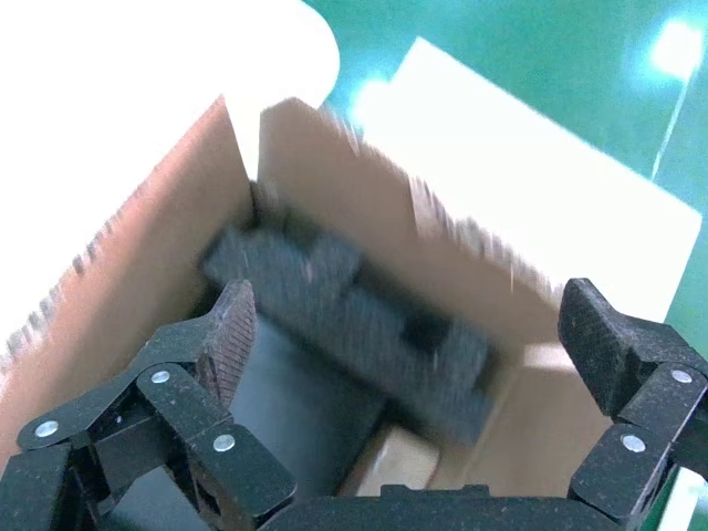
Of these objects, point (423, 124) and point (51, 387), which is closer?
point (51, 387)

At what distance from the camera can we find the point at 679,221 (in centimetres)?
48.7

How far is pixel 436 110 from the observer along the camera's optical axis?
0.47m

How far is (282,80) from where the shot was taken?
1.480ft

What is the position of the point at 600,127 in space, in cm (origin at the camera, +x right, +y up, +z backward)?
(25.8, 14.4, -49.1)

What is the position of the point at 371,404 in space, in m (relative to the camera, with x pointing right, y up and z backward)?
(0.017, -0.137, -0.476)

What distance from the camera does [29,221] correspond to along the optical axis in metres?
0.41

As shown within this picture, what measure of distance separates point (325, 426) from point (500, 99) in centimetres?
37.1

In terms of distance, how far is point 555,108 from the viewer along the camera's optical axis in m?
0.49

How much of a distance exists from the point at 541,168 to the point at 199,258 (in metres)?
0.34

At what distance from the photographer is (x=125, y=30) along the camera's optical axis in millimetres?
437

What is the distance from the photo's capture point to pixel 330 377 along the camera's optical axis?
0.48 m

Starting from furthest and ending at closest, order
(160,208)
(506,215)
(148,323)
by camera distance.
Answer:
(506,215)
(148,323)
(160,208)

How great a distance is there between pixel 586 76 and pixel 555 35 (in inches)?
2.15

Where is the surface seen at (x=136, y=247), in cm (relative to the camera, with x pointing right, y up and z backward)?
(-12.8, 1.1, -29.1)

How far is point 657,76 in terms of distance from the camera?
1.663 ft

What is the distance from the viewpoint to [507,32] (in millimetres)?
494

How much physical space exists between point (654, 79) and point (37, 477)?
2.025 ft

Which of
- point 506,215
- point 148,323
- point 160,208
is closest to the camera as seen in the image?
point 160,208

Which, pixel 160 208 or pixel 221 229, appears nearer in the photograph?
pixel 160 208

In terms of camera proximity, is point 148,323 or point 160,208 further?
point 148,323

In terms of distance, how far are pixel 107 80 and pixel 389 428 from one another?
39.8 centimetres

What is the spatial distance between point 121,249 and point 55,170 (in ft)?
0.65
